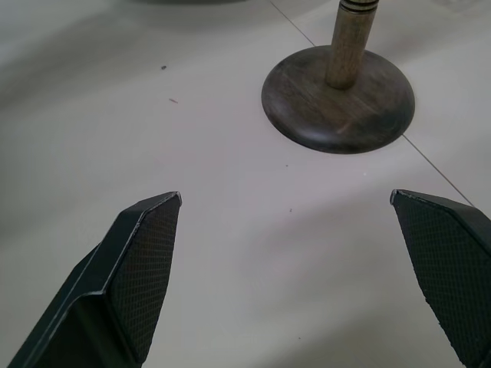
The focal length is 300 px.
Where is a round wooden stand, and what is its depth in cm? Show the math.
Position in the image: (336, 99)
Edge pixels: (265, 111), (389, 63)
Size in the image = √((389 − 265)² + (111 − 63)²) = 133 px
Actual size ≈ 11.9 cm
Depth = focal length × actual size ÷ size in the image = 300 × 11.9 ÷ 133 = 26.8 cm
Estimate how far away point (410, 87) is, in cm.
25.2
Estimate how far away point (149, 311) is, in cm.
7.3
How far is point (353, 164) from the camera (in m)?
0.224
